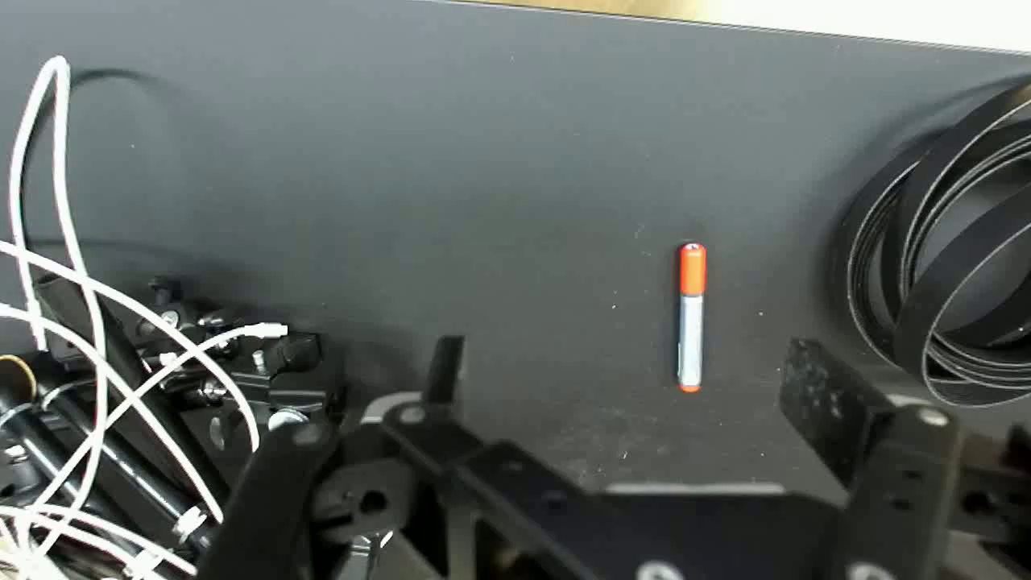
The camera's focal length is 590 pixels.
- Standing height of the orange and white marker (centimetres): 1.7
